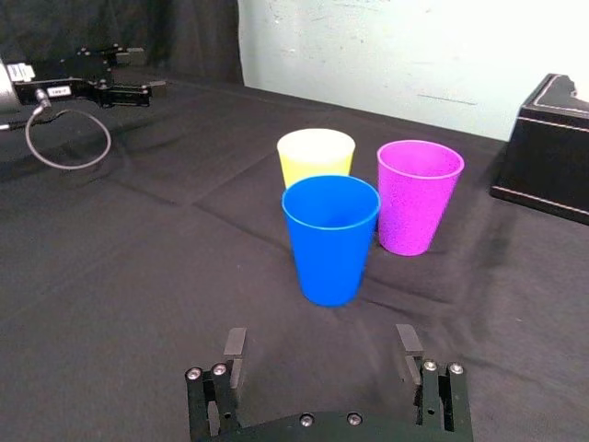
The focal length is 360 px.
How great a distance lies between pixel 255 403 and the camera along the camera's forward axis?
21.2 centimetres

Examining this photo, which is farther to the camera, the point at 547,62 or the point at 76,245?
the point at 547,62

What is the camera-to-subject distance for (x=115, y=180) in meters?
0.428

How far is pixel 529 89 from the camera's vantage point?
64.3cm

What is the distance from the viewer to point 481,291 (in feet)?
0.902

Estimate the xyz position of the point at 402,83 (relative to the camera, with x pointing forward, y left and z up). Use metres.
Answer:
(0.781, -0.226, 0.311)

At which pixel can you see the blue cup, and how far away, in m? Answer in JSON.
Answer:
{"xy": [331, 238], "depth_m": 0.214}

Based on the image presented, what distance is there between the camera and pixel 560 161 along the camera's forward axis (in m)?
0.320

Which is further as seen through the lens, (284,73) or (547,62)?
(284,73)

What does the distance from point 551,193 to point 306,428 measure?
33.9 cm

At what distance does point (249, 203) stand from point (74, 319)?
7.38 inches

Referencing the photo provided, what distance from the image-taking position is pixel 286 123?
548mm

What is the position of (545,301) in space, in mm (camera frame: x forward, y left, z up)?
(265, -182, -55)

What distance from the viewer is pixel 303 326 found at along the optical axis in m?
0.255

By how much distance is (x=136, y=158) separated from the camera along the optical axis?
1.547 ft

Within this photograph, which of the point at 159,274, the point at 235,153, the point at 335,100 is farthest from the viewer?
the point at 335,100

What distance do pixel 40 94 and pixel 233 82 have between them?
0.591 meters

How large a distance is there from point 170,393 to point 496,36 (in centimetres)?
74.0
